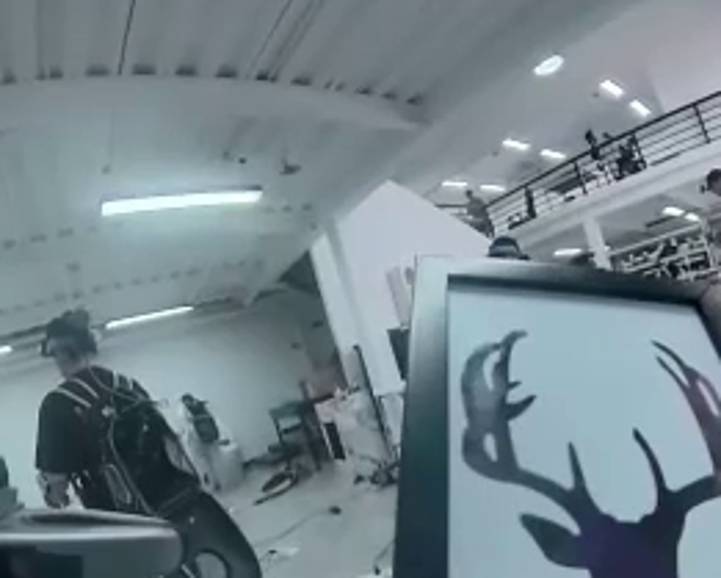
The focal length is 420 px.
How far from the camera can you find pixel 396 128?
124.25 inches

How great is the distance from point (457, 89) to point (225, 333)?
12.333 ft

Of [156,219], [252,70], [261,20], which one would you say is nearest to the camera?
[261,20]

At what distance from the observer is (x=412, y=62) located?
2.766m

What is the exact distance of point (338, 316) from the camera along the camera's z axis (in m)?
4.920

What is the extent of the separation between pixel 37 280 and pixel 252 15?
3353 mm

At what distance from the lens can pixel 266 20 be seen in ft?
6.943

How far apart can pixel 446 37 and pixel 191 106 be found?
62.55 inches

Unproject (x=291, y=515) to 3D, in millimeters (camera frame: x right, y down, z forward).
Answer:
(-633, 1883, 3178)

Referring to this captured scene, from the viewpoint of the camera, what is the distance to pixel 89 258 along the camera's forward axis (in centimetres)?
386.8

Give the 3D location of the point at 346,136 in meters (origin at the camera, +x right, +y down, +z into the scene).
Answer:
(-0.127, -1.267, 3.518)

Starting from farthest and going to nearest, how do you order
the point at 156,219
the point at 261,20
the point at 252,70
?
the point at 156,219
the point at 252,70
the point at 261,20

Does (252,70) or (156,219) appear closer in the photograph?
(252,70)

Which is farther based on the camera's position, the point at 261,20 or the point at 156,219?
the point at 156,219

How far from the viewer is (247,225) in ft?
14.274

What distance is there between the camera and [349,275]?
441.7 centimetres

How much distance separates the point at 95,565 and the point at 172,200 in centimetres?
313.8

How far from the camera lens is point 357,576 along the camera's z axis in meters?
1.815

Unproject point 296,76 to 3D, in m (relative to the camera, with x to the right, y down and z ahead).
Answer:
(-0.414, -1.351, 2.628)

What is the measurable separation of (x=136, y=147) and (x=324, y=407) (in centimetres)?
289.2

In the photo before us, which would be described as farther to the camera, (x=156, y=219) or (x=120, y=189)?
(x=156, y=219)

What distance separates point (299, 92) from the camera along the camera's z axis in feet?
8.854

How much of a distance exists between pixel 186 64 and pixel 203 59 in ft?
0.308
